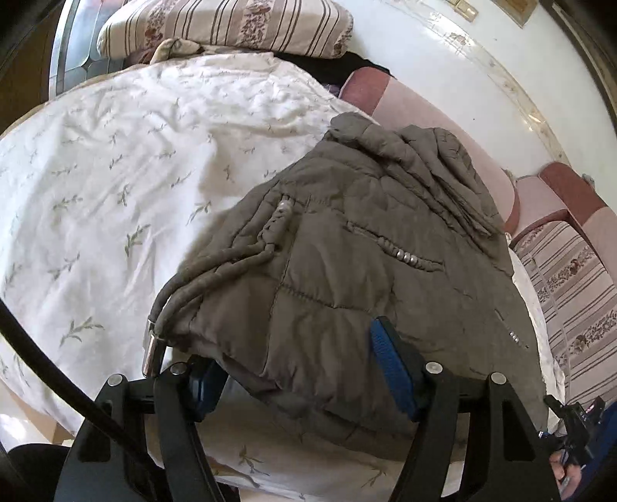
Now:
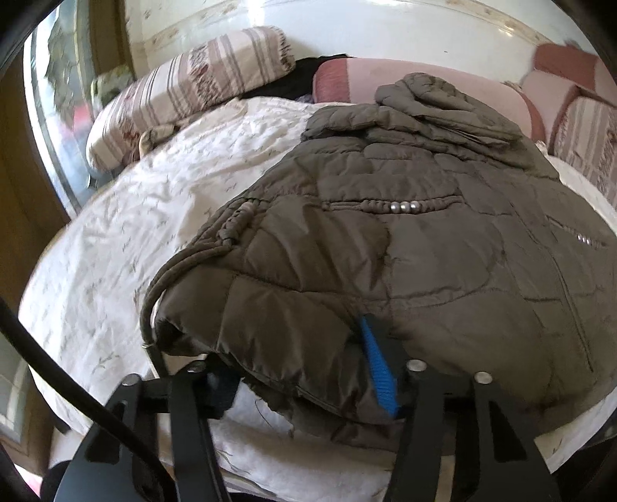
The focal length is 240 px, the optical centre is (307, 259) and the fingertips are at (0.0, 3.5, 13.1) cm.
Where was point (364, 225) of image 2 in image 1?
[378, 259]
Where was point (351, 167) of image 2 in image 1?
[373, 195]
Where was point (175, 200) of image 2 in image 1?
[187, 134]
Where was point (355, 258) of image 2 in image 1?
[372, 287]
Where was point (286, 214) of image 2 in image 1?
[321, 227]
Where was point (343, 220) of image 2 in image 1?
[364, 248]
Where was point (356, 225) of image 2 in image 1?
[372, 256]
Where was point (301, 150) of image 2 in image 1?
[331, 153]
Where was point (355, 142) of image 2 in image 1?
[376, 168]
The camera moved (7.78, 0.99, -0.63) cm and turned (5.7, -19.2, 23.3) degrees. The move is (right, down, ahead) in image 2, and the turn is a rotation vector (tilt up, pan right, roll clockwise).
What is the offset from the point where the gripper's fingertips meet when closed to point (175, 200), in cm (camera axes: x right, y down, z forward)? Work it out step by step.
Match in image 1: (187, 134)
Lens distortion: too large to triangulate
Depth by eye ~ 28.3 cm
Right of the camera ~ -17.9 cm
Down from the camera ~ -8.0 cm
From the fingertips = (right, down, depth) - fingertips = (-17.9, -8.0, 28.3) - (0.0, 3.5, 13.1) = (-17.9, -11.5, 15.2) cm
If I closed now, would that point be between the fingertips? no
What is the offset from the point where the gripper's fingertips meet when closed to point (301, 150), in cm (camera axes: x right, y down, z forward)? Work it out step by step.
Match in image 1: (331, 153)
Lens distortion: small
Corrected for the turn = (331, 153) rotated by (-5.7, 19.2, -23.3) degrees = (371, 157)
Shift in x = 371 - 301 = 70 px
Pixels from centre = 371 - 307 = 64 px
Depth = (focal length * move right - pixels from centre * move ahead) / shift = (240 * 7.78 - 64 * (-0.63)) / 70 = (1867.2 - (-40.32)) / 70 = 1907.52 / 70 = 27.3 cm
Right of the camera ~ -0.7 cm
Down from the camera ~ -13.4 cm
From the fingertips = (right, down, depth) - fingertips = (-0.7, -13.4, 27.3) - (0.0, 3.5, 13.1) = (-0.7, -16.9, 14.2) cm
If I closed now, would that point be between the fingertips? no
